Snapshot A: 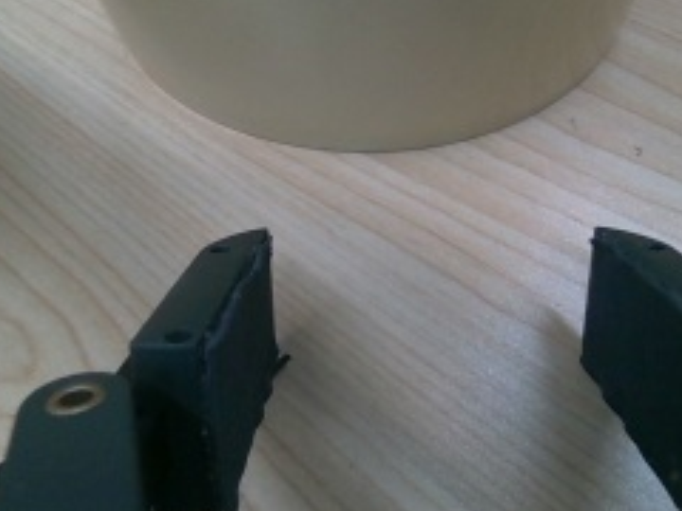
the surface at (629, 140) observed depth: 13 centimeters
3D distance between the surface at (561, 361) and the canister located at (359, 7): 7 centimeters
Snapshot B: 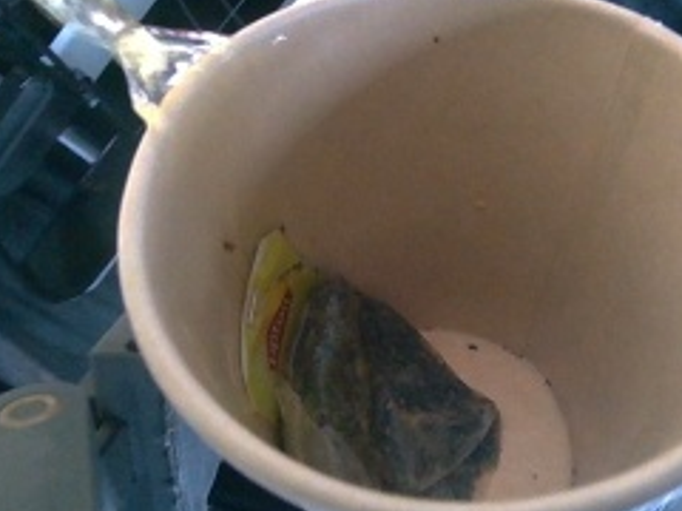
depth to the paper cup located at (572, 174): 10 centimeters
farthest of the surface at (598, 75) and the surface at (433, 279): The surface at (433, 279)
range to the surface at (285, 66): 9 centimeters
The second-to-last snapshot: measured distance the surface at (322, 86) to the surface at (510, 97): 4 centimeters
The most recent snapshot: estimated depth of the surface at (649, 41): 8 centimeters
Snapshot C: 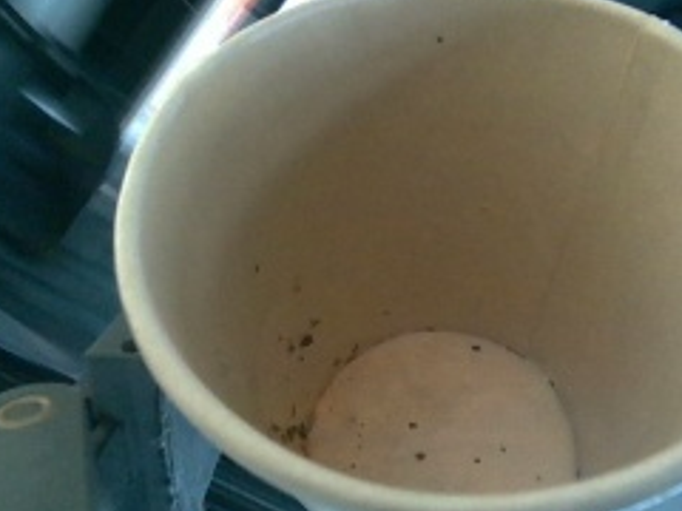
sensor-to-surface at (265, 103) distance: 9 centimeters
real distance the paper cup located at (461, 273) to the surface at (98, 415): 9 centimeters
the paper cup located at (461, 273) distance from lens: 15 centimeters
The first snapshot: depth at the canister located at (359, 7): 10 centimeters
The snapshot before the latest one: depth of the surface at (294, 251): 12 centimeters
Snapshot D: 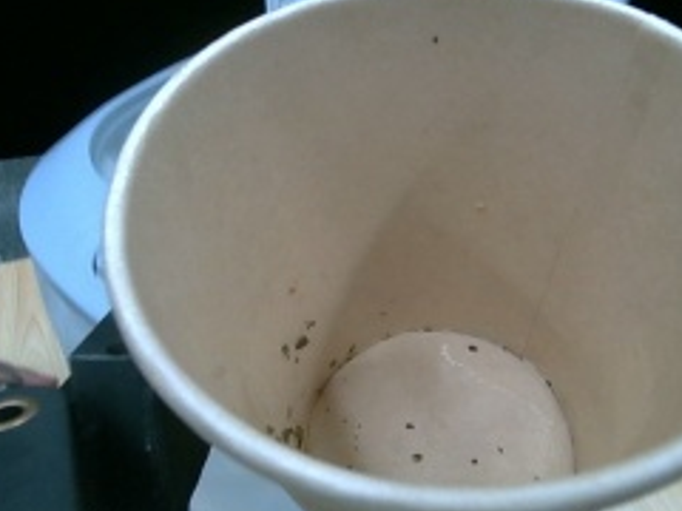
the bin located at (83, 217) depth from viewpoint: 22 centimeters
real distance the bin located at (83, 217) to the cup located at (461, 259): 14 centimeters
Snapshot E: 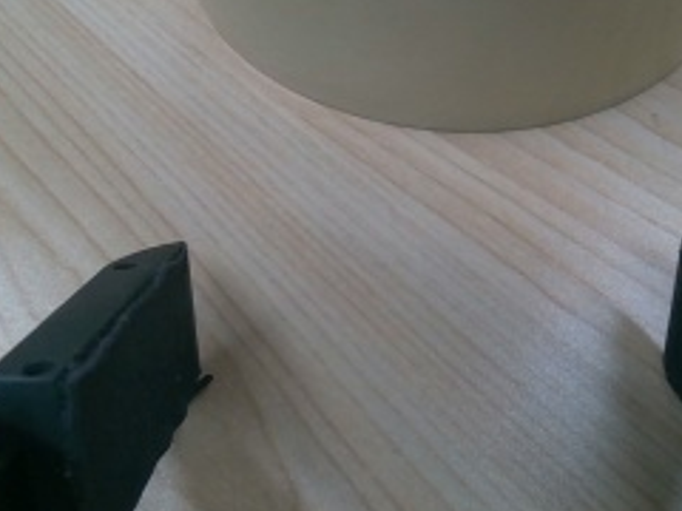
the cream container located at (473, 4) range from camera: 9 centimeters
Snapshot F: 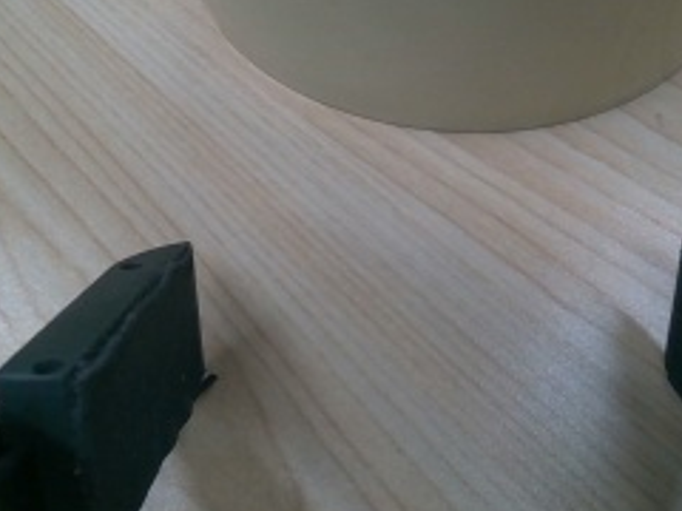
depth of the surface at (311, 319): 11 centimeters
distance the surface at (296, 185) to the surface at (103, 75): 5 centimeters
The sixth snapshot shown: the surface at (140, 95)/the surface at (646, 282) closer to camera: The surface at (646, 282)
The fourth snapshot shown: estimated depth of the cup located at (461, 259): 14 centimeters
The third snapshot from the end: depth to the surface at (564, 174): 10 centimeters
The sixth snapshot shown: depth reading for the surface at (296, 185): 12 centimeters
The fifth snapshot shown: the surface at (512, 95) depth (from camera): 11 centimeters
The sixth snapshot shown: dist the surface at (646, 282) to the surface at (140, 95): 11 centimeters
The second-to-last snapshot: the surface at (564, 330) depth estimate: 10 centimeters
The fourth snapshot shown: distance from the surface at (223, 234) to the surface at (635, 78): 6 centimeters
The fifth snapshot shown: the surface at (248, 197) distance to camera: 12 centimeters
